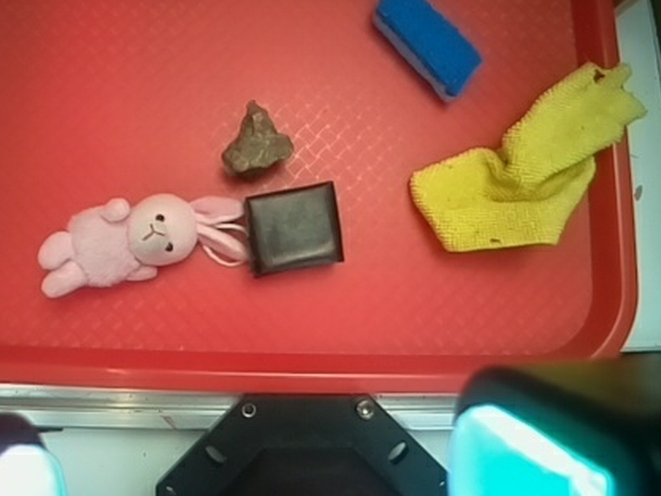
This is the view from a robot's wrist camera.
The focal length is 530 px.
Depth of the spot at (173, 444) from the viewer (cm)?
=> Looks like 26.9 cm.
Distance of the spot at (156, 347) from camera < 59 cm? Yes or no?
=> yes
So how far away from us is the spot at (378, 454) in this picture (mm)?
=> That's 264 mm.
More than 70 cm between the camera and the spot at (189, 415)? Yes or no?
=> no
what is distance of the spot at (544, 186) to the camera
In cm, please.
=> Roughly 29.9 cm.
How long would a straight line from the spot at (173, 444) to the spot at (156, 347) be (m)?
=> About 0.052 m.
